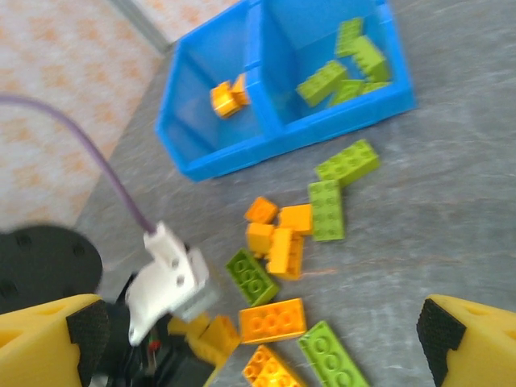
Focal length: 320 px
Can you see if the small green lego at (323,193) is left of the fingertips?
no

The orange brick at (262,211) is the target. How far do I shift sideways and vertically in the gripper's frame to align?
0.1 cm to the right, 12.1 cm down

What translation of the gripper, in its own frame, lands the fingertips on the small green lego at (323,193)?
6.7 cm to the right, 7.9 cm down, 23.8 cm forward

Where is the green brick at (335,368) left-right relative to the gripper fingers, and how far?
6.3 cm to the right

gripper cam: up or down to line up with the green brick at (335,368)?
down

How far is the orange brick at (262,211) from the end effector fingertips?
29.7 cm

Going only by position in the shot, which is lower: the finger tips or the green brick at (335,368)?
the green brick at (335,368)

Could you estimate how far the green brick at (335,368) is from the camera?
26.7 cm

